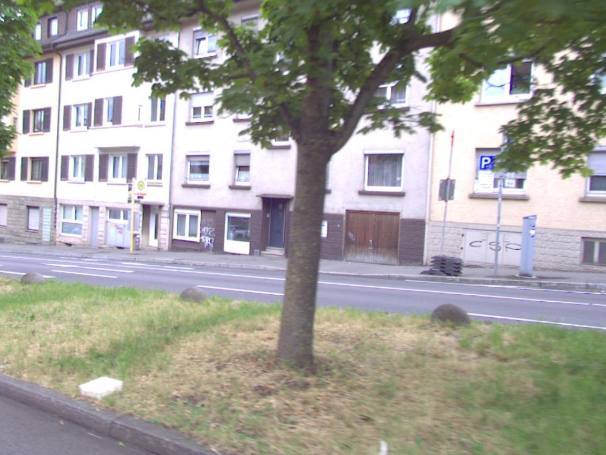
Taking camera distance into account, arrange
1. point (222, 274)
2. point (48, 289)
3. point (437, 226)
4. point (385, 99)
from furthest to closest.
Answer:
point (437, 226) → point (222, 274) → point (48, 289) → point (385, 99)

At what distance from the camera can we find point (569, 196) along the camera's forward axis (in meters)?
17.1

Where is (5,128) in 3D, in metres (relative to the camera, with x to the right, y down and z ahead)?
(-5.71, -1.84, 9.63)

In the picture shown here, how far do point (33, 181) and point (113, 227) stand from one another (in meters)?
8.84

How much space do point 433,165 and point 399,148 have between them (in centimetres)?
142

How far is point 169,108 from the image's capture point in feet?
85.1

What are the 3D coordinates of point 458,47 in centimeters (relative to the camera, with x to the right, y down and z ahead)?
(82, -93, 293)

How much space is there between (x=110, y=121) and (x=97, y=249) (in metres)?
7.13

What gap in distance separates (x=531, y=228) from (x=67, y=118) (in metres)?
25.9

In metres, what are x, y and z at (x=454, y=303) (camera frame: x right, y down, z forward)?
(2.81, 1.38, 10.48)

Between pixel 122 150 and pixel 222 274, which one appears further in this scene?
pixel 122 150

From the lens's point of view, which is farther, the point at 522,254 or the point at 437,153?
the point at 437,153

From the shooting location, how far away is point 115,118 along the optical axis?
27327mm

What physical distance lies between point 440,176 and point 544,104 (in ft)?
44.9

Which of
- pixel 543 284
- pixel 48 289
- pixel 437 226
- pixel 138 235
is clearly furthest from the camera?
pixel 138 235

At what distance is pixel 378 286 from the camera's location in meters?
13.6

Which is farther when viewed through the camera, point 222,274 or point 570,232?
point 570,232

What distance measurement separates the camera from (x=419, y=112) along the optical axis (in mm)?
4461

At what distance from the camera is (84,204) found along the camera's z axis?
29455mm

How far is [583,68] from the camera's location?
5546mm

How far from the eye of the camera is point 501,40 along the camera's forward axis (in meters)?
2.66

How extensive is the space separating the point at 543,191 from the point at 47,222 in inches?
1069

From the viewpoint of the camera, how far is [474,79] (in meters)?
6.55
